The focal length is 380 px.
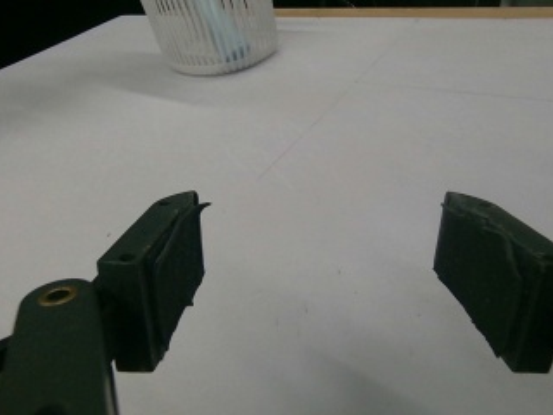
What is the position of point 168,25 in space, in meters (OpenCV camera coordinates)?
(-0.095, -0.162, 0.335)

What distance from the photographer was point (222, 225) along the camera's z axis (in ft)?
0.66

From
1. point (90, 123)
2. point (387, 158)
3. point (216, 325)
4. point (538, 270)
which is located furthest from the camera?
point (90, 123)

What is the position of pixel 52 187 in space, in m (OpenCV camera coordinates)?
(-0.154, -0.014, 0.263)

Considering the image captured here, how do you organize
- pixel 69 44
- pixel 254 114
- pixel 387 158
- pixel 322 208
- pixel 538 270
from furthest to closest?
1. pixel 69 44
2. pixel 254 114
3. pixel 387 158
4. pixel 322 208
5. pixel 538 270

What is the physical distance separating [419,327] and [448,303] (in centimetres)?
1.6

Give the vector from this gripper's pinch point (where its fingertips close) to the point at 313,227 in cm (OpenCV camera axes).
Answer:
(0.6, 0.3, 7.5)

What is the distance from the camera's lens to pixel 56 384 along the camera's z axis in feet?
0.16

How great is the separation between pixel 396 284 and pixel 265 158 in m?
0.12

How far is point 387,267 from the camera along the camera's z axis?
162mm

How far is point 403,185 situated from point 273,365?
11.4 cm

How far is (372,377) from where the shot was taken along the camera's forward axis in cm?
12.9

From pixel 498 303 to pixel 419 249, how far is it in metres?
0.09

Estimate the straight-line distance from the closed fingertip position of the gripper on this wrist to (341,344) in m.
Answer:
0.06

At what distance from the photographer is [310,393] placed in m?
0.13

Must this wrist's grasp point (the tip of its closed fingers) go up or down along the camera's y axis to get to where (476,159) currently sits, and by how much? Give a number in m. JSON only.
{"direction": "up", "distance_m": 0.032}

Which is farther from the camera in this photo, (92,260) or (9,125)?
(9,125)

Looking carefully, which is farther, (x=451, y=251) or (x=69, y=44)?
(x=69, y=44)

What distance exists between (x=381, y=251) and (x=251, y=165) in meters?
0.10

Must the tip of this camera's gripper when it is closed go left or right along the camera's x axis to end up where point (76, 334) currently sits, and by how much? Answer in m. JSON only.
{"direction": "left", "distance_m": 0.043}

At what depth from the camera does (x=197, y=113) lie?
0.31 meters

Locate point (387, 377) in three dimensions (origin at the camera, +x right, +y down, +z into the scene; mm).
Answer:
(39, 59, 128)

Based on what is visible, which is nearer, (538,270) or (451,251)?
(538,270)

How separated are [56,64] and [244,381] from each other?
1.660 ft

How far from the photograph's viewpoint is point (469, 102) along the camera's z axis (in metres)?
0.24

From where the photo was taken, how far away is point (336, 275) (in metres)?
0.16

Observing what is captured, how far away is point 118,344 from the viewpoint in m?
0.07
